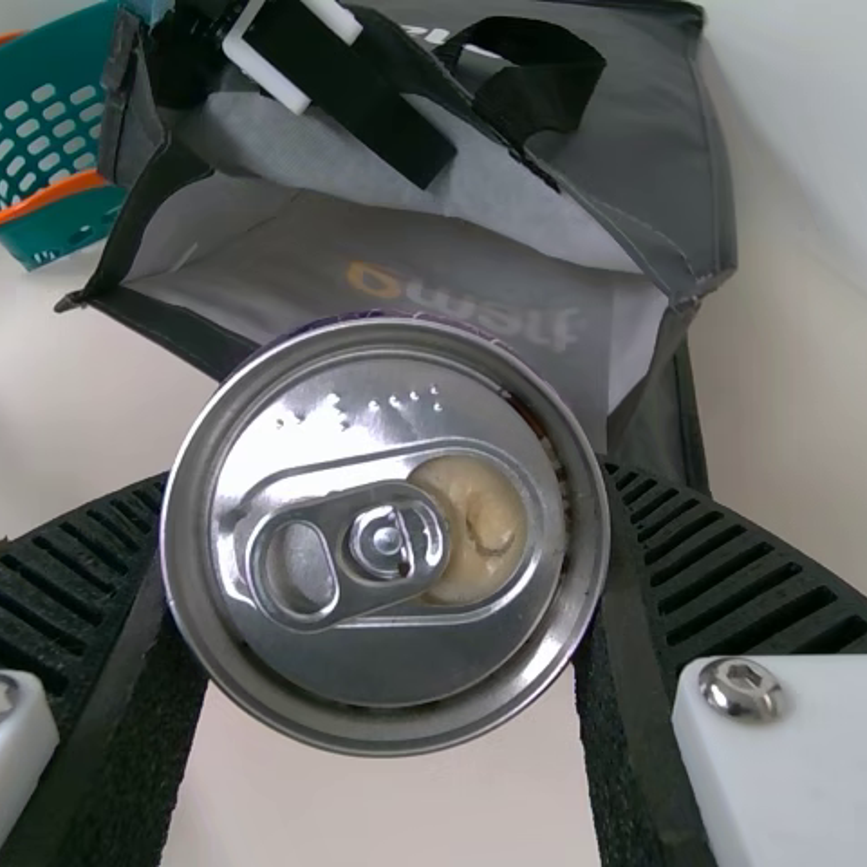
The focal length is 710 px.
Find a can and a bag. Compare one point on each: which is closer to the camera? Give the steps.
Can: at (387, 515), depth ~ 8.6 cm
Bag: at (512, 176), depth ~ 29.8 cm
Depths: 8.6 < 29.8
Answer: can
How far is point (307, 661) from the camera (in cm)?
8.8
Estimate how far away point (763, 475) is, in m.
0.415
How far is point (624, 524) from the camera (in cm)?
9.9
